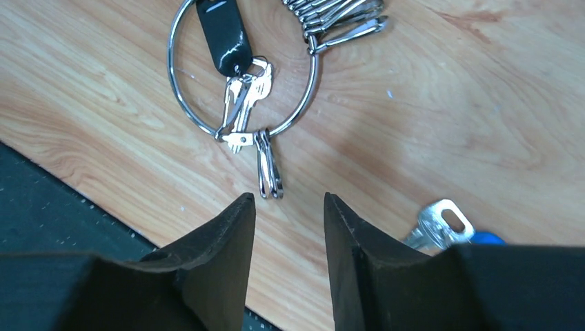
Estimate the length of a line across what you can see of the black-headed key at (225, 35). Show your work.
True span: about 2.2 cm
Endpoints: (207, 42), (245, 29)
Span in the image = sqrt((245 - 207)^2 + (42 - 29)^2) = 40 px
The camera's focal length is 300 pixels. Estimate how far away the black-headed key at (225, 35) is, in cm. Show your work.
Distance = focal length * true span / span in the image = 300 * 2.2 / 40 = 16.5 cm
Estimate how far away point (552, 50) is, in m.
0.121
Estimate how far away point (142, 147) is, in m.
0.188
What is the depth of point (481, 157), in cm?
13.8
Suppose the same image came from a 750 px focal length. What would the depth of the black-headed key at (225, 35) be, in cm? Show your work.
Distance = focal length * true span / span in the image = 750 * 2.2 / 40 = 41.3 cm
